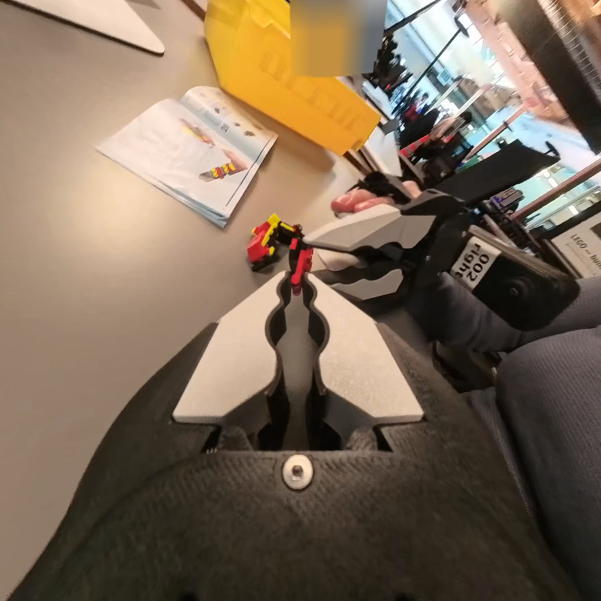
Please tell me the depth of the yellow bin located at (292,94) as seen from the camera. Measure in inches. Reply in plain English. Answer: The range from the camera to the yellow bin located at (292,94) is 16 in.
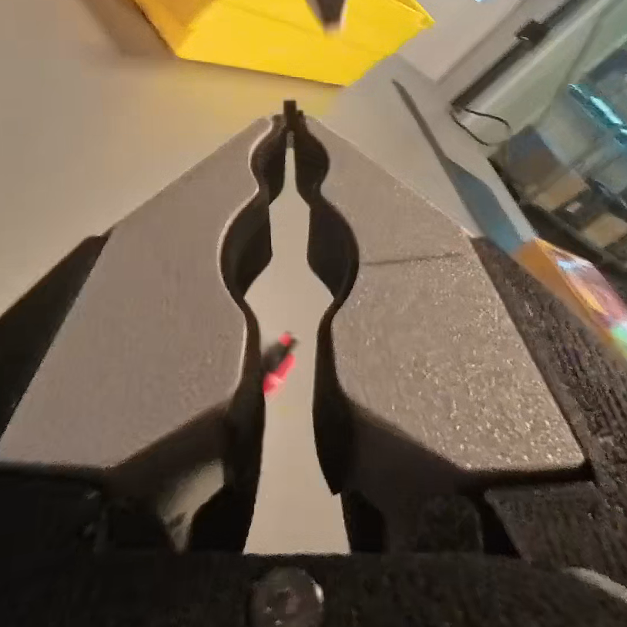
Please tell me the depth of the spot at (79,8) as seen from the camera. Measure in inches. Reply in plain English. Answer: The range from the camera to the spot at (79,8) is 12 in.
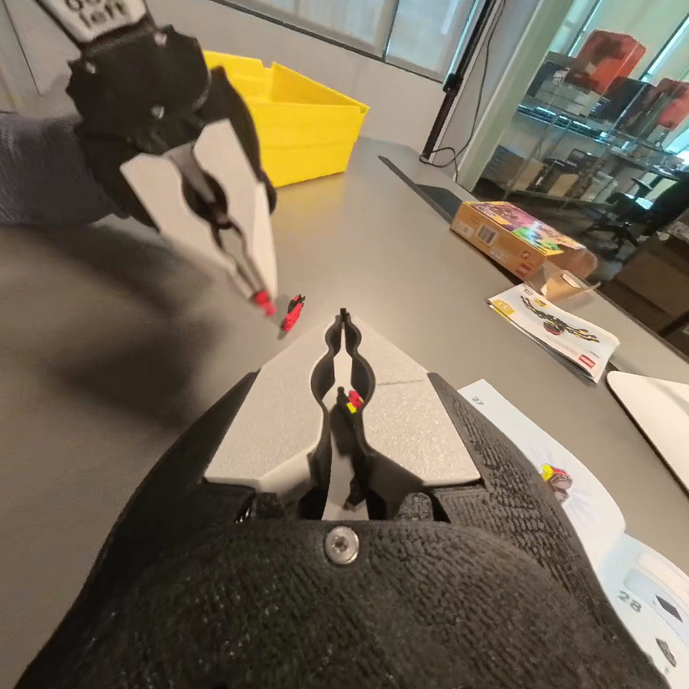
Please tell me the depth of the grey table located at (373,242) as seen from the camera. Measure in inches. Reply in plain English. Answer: The range from the camera to the grey table located at (373,242) is 15 in.
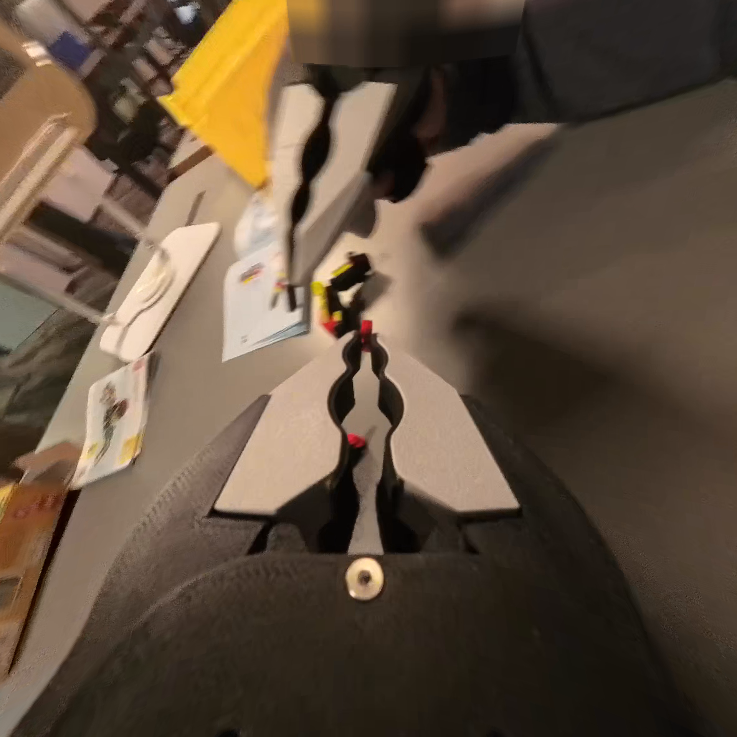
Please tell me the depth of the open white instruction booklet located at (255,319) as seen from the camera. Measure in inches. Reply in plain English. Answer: The range from the camera to the open white instruction booklet located at (255,319) is 12 in.
